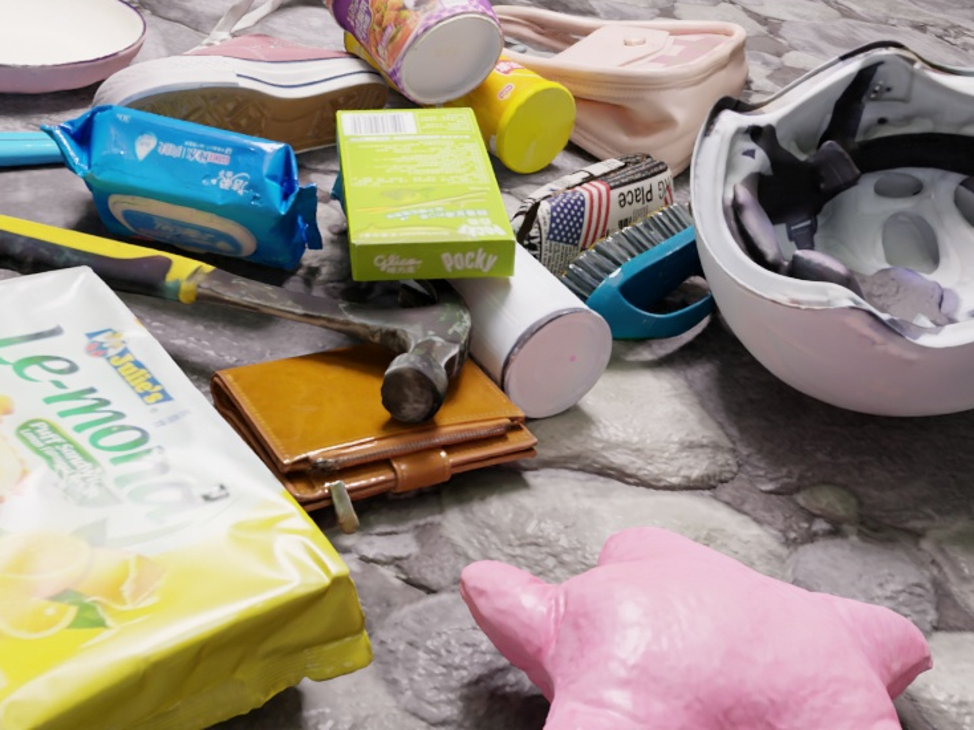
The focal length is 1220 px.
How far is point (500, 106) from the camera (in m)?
0.92
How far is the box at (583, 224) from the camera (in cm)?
79.0
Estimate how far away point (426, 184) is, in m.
0.67
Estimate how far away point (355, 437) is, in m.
0.57
